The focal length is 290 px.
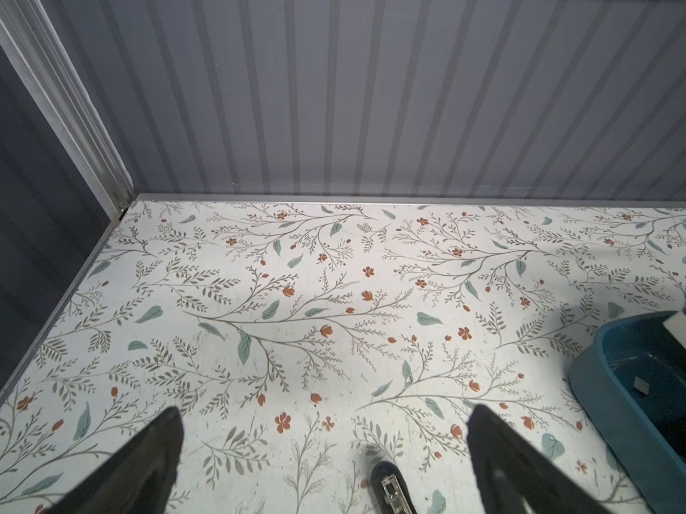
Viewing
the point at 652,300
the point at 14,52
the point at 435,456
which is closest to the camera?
the point at 435,456

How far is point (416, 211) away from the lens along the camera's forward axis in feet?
1.691

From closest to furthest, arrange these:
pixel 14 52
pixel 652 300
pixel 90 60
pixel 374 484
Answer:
pixel 374 484 → pixel 14 52 → pixel 90 60 → pixel 652 300

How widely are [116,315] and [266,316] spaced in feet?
0.611

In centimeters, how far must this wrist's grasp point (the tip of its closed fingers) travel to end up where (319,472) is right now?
21.8

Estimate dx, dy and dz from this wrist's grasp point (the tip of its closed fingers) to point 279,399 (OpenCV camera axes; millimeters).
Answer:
(-61, 90, 207)

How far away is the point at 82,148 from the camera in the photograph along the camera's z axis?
422 mm

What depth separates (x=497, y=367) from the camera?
34.6 cm

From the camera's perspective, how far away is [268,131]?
0.464 m

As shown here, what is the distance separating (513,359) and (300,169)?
415mm

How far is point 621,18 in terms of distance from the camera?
15.54 inches

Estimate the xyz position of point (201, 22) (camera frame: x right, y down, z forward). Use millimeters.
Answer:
(-182, -281, 357)

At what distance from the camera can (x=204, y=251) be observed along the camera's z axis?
0.420 meters

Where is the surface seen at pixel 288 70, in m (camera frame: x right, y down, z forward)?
(-0.079, -0.247, 0.404)

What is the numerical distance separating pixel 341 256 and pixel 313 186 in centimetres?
17.7

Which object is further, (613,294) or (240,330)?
(613,294)

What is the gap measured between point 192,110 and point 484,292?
0.499 metres

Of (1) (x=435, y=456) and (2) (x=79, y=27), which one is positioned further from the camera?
(2) (x=79, y=27)

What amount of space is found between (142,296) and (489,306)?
459mm

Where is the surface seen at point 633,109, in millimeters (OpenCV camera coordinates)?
(451, -216, 482)

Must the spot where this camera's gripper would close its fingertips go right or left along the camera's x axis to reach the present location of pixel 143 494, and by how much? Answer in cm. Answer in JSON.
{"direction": "left", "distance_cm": 4.7}

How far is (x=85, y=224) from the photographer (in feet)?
1.451

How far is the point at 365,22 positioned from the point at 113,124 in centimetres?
40.8

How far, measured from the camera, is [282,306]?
371 mm

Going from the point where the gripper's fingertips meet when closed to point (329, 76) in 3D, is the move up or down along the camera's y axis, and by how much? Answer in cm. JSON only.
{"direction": "up", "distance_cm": 29.4}

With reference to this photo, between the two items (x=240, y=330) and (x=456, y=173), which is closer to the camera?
(x=240, y=330)

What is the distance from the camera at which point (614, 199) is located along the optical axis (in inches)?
24.20
